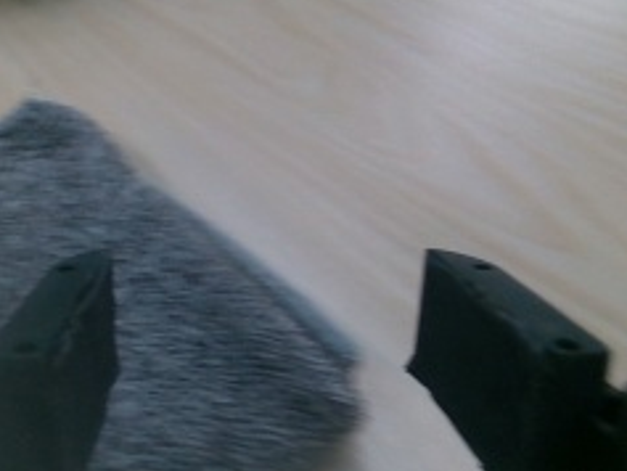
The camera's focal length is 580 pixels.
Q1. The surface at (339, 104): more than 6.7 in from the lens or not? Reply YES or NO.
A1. YES

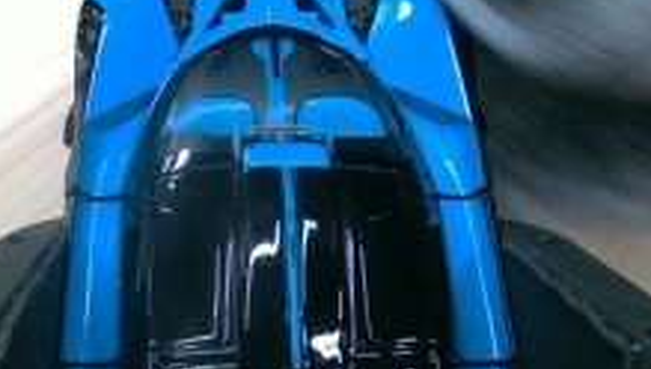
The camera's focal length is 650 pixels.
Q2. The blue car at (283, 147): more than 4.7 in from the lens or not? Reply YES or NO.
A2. NO

